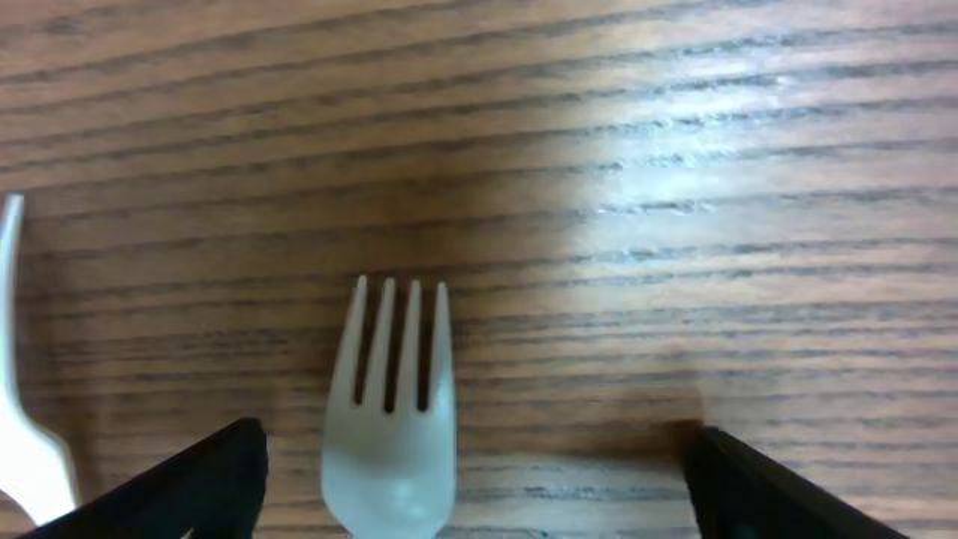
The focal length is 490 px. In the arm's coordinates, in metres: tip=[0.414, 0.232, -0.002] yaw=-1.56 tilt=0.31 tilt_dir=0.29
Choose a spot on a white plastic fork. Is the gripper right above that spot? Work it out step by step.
White plastic fork: at (386, 472)
Spot straight below the gripper: (478, 430)
Offset right in the image ≈ -0.017 m
Offset up in the image ≈ -0.004 m
Image right, in the arm's axes = (cos(yaw), sin(yaw)) = (cos(-1.56), sin(-1.56)) = (0.011, -1.000)
Image up, in the arm's axes = (-sin(yaw), cos(yaw)) = (1.000, 0.011)
Move = offset right × image right + offset up × image up = -0.017 × (0.011, -1.000) + (-0.004) × (1.000, 0.011) = (-0.004, 0.017) m
New position = tip + move = (0.414, 0.232) + (-0.004, 0.017) = (0.410, 0.249) m
Length of the move = √((-0.004)² + 0.017²) = 0.017 m
Lined up (within 0.02 m)? 0.017 < 0.02, so yes
